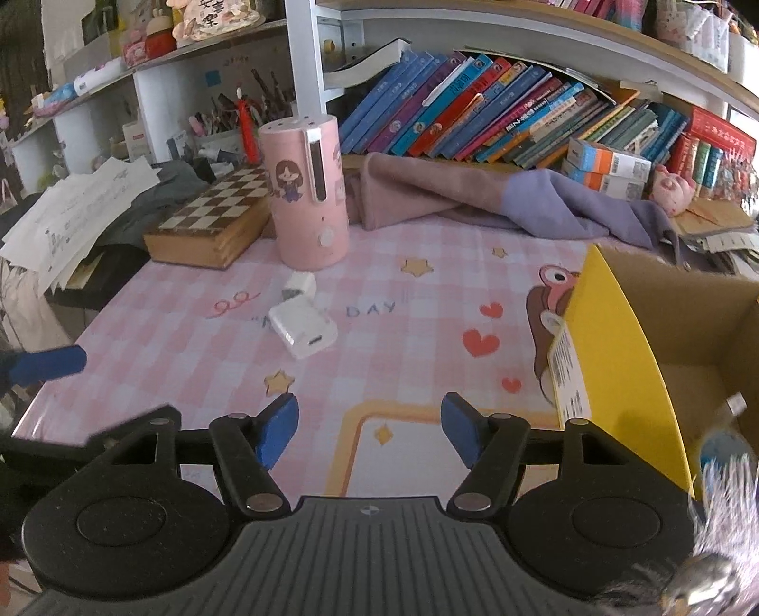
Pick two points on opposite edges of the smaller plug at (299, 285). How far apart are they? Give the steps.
True span ≈ 3.3 cm
Endpoints: (283, 285), (316, 285)
Apparent span = 316 - 283 = 33 px
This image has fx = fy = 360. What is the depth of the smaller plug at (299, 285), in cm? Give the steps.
Depth = focal length · true span / apparent span = 360 · 3.3 / 33 = 36.0 cm
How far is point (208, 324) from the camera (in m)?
0.344
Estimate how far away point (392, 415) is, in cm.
25.9
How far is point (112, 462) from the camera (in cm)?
5.9
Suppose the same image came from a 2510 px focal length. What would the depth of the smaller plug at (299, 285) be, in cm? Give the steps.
Depth = focal length · true span / apparent span = 2510 · 3.3 / 33 = 251.0 cm
